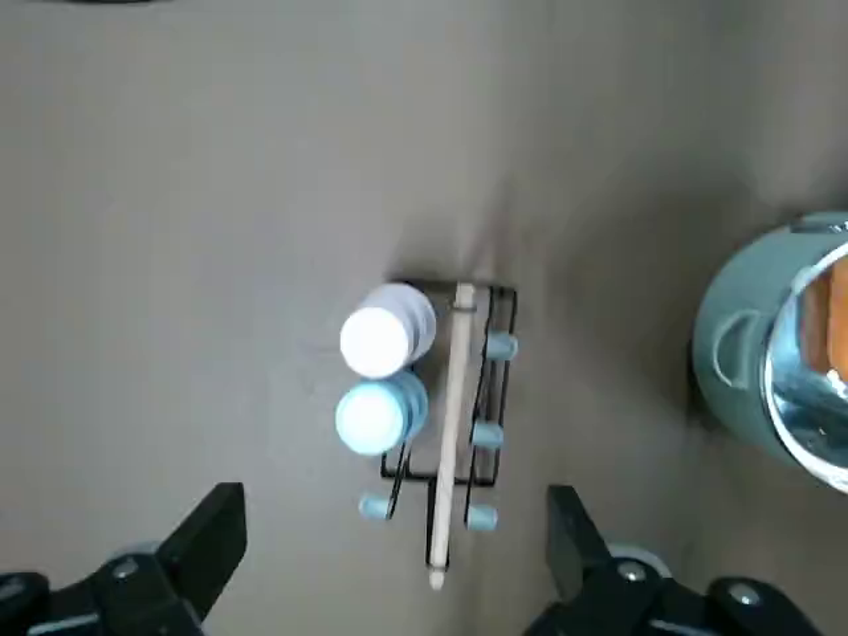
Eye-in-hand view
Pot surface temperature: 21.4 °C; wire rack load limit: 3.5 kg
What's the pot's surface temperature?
21.4 °C
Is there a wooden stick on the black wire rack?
Yes, there is.
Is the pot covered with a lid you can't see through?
No, its inside is visible.
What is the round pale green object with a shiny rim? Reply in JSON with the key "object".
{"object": "pot"}
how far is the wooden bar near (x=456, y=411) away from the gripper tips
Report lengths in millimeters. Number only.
250
